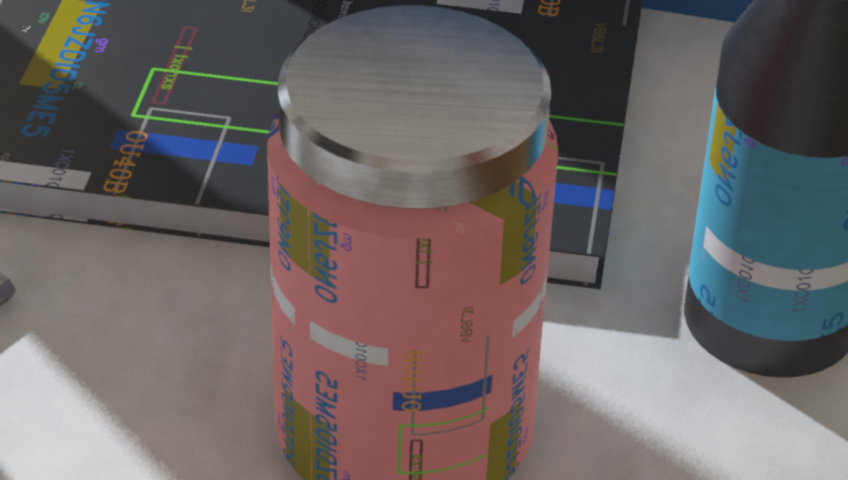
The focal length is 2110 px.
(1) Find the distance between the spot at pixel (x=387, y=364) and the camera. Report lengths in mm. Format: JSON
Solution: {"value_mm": 528}
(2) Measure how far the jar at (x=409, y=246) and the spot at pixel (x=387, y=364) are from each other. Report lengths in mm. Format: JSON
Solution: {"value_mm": 40}
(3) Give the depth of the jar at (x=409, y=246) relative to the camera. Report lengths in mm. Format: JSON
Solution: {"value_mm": 502}
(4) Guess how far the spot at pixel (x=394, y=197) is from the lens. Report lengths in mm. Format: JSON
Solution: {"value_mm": 496}
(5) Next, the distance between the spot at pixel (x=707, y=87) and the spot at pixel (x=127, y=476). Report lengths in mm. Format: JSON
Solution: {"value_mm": 257}
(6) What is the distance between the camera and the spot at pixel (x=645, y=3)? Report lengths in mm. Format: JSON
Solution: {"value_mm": 756}
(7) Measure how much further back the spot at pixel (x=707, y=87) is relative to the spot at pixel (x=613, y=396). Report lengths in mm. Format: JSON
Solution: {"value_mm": 114}
